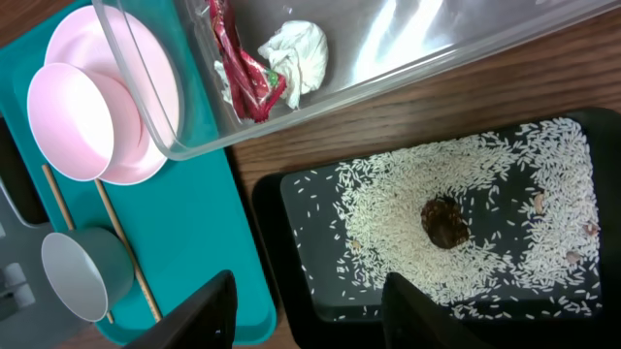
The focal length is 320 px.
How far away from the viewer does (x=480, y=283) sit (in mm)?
274

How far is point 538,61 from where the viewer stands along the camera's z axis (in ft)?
0.74

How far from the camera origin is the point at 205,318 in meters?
0.07

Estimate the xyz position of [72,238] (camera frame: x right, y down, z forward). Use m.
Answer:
(-0.275, 0.077, 0.364)

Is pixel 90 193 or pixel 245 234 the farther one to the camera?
pixel 90 193

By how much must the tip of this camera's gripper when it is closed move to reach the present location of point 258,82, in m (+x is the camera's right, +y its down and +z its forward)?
(-0.039, -0.106, 0.154)

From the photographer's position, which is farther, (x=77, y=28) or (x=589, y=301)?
(x=77, y=28)

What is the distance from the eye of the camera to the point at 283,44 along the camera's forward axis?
247 millimetres

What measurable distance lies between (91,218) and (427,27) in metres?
0.46

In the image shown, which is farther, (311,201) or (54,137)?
(54,137)

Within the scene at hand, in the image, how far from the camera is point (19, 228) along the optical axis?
413 mm

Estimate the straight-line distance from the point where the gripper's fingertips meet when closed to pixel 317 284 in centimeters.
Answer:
24.9

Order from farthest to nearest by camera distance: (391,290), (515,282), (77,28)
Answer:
(77,28) > (515,282) > (391,290)

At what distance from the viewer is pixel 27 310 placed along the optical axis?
407 mm

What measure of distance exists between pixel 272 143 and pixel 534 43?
0.23m

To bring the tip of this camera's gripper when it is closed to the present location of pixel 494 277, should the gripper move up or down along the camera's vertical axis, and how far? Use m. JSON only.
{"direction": "down", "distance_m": 0.056}

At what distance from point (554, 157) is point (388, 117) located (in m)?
0.13

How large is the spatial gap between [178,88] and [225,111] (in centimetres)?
5.1

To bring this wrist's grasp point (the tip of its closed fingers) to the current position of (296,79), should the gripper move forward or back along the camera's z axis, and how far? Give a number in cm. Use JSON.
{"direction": "forward", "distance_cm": 15.4}

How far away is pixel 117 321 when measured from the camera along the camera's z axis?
1.482 ft

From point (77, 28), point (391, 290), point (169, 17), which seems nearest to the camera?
point (391, 290)

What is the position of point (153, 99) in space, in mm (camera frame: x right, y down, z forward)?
(-110, -53, 224)

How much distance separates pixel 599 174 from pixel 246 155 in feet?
0.95

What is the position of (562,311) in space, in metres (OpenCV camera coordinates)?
(0.212, 0.115, 0.259)

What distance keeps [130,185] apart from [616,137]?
1.501 ft

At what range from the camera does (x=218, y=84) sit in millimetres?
304

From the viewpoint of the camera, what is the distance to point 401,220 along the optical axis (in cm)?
28.3
